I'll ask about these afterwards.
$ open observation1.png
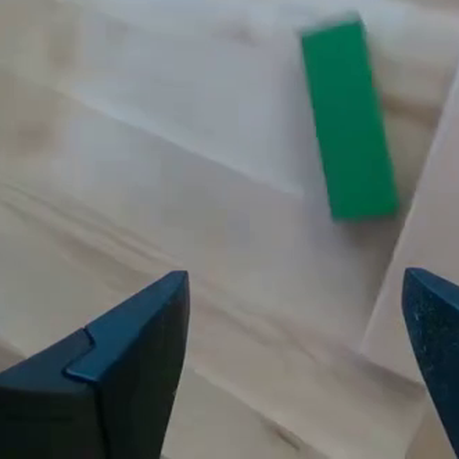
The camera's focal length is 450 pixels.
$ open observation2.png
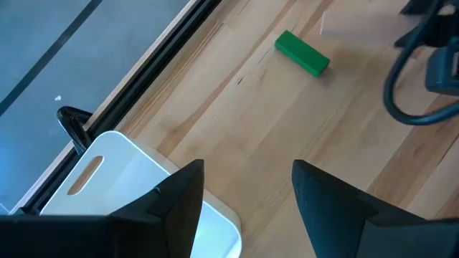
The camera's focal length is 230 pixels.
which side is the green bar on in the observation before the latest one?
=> Right
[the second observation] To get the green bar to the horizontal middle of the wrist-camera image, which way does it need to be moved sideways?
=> Left
